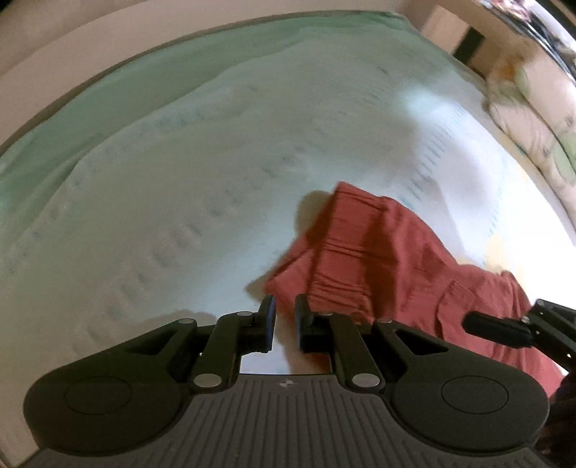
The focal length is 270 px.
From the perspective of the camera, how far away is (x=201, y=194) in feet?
0.904

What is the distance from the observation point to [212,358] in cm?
7.0

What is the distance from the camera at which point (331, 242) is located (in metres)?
0.261

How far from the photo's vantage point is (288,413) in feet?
0.170

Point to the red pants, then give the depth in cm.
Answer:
(388, 259), 24.9 cm

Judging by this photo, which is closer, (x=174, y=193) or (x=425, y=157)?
(x=174, y=193)

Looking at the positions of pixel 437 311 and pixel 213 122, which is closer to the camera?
pixel 437 311

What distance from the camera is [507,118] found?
1.532ft

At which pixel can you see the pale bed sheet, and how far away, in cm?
(161, 201), 26.4 cm

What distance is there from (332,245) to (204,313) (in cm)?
13.7

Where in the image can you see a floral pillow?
(540, 122)

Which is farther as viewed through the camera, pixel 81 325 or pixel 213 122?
pixel 213 122

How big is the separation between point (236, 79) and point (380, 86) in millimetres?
274

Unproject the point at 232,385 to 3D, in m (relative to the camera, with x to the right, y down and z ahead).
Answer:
(-0.015, 0.035, 0.062)

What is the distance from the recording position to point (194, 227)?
10.24 inches

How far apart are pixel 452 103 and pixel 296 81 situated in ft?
1.288

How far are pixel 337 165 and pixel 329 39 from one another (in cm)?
39.3

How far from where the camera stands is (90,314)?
0.208 meters

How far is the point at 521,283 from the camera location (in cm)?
33.2

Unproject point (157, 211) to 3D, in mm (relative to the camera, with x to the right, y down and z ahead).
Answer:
(-140, -38, 260)
